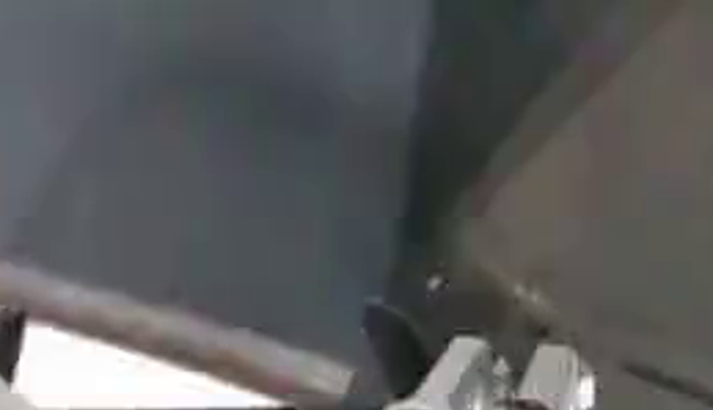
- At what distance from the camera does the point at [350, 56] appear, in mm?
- 787 millimetres or so.
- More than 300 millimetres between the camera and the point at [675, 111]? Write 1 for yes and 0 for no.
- 1
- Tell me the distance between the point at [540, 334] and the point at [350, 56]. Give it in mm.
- Estimated: 293 millimetres.
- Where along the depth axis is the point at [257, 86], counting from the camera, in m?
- Somewhere near 0.738 metres.
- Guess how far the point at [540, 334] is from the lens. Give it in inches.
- Depth: 24.2 inches.
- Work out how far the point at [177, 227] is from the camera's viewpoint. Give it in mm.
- 649 millimetres or so.
